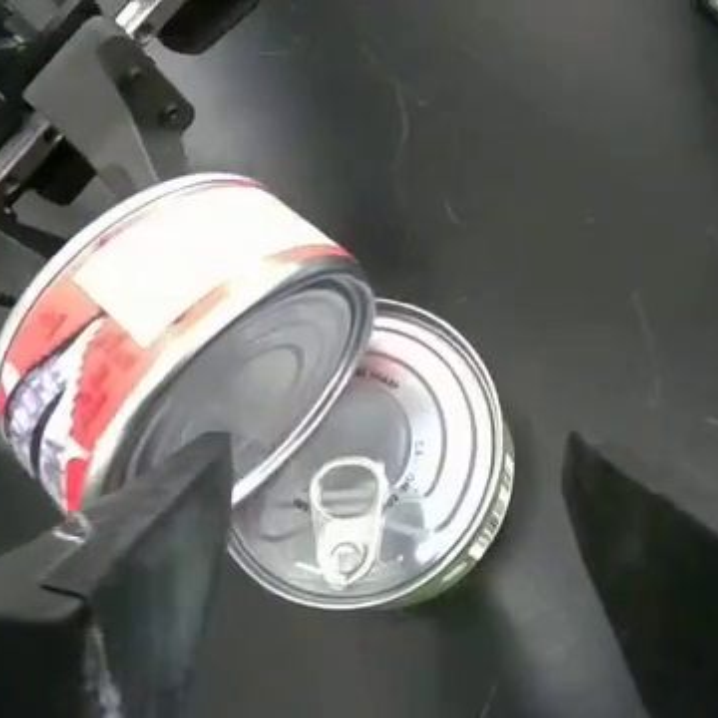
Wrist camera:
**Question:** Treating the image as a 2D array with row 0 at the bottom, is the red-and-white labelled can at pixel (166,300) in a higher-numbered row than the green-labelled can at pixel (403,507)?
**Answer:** yes

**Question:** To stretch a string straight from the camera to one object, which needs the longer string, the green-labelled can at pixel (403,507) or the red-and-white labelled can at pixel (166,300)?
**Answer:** the green-labelled can

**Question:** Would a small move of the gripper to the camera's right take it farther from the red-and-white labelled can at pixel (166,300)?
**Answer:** yes

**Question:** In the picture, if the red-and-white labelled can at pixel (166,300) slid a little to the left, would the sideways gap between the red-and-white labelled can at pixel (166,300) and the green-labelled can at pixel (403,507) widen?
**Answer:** yes

